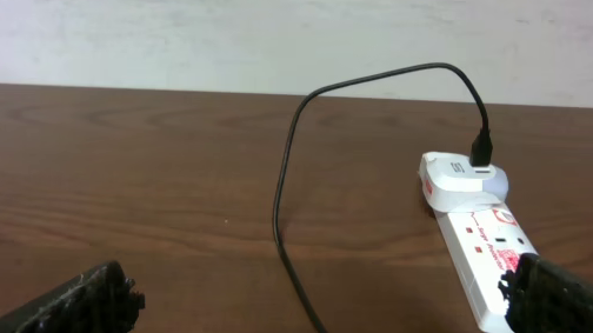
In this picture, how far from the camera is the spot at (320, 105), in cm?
Approximately 57.7 cm.

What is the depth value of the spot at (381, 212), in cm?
I'd say 36.8 cm.

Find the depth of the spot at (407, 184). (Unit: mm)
Maybe 405 mm.

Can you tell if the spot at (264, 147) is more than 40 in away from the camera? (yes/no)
No

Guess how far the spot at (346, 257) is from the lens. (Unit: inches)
It's 12.7 in away.

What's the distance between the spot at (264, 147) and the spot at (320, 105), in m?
The distance is about 0.146 m.

